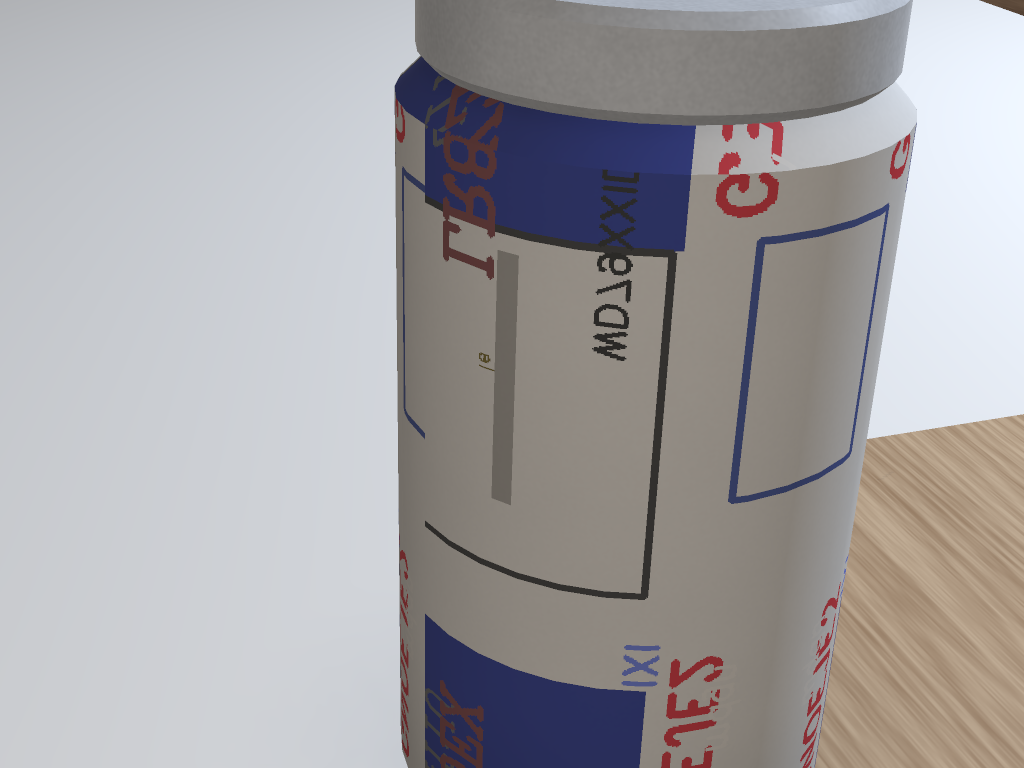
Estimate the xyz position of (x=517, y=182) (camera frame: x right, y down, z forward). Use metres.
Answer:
(0.001, -0.027, 0.195)

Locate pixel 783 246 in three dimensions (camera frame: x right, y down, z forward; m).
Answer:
(0.037, -0.019, 0.196)

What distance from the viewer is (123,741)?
0.283 meters

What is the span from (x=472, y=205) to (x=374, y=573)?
155 mm

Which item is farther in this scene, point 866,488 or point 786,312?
point 866,488

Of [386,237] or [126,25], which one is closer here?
[386,237]

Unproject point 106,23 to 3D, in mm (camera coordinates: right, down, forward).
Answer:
(-229, -204, 814)

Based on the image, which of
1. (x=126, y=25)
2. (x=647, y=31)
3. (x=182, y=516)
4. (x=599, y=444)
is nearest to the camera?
(x=647, y=31)

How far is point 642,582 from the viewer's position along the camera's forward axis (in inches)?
8.54

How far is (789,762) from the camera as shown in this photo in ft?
0.817

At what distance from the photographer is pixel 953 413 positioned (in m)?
0.417

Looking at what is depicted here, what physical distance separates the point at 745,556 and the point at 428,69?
87 millimetres

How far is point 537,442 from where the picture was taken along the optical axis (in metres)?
0.210

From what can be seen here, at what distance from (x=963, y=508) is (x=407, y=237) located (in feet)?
0.677

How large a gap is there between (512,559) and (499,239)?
2.04 inches

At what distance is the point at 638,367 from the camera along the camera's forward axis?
0.201 metres

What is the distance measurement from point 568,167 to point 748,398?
0.141 ft

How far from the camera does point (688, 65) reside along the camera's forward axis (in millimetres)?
185

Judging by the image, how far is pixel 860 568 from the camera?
34.3 centimetres

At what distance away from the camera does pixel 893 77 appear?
20.4 centimetres

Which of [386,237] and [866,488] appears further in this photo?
[386,237]

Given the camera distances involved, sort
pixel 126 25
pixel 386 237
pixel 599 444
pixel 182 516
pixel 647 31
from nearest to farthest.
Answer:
pixel 647 31 → pixel 599 444 → pixel 182 516 → pixel 386 237 → pixel 126 25
